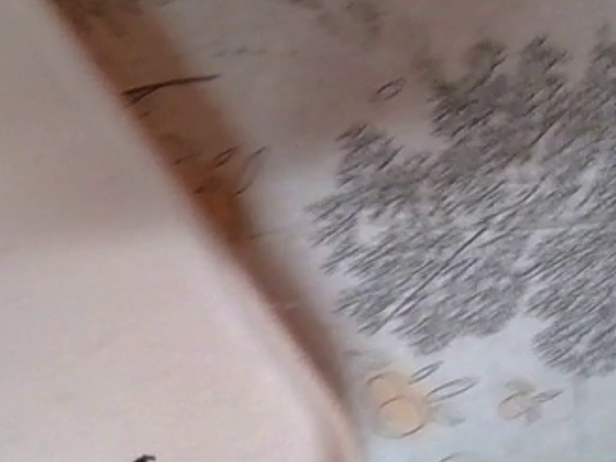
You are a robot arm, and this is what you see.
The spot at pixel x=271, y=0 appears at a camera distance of 13.0 cm.
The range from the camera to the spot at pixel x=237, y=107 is 13.5 cm.
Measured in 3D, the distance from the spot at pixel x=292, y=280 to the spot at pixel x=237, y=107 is 3.5 cm.
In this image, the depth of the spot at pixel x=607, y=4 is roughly 13.5 cm.
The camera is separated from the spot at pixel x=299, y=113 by 13.6 cm.
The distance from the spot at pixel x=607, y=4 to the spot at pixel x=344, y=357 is 8.2 cm.
